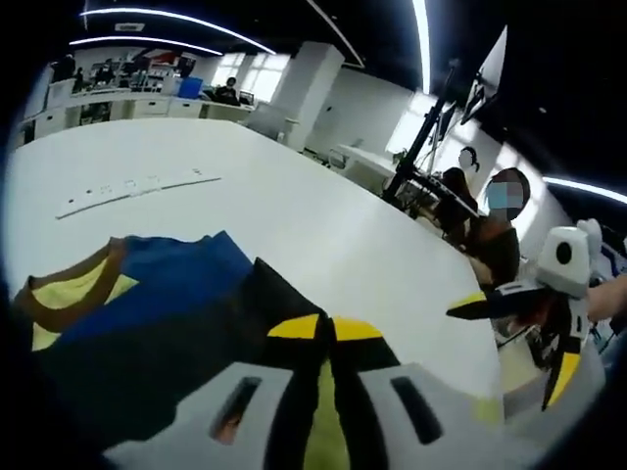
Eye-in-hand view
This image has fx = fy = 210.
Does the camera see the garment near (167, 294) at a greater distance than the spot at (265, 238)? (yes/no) no
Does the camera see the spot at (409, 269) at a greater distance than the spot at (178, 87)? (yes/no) no
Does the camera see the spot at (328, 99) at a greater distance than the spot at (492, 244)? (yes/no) yes
